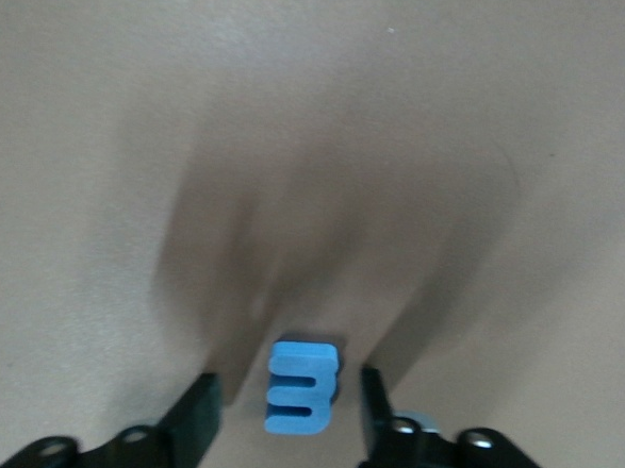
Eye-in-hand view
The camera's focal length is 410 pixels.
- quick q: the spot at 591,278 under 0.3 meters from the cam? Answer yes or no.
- Yes
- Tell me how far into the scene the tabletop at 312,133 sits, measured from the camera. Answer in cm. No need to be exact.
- 12 centimeters
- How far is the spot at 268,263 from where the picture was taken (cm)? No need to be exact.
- 14 centimeters
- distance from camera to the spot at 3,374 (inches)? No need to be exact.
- 6 inches
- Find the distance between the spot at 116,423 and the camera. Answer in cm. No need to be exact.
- 16 centimeters
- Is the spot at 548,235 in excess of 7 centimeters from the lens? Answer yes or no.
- Yes
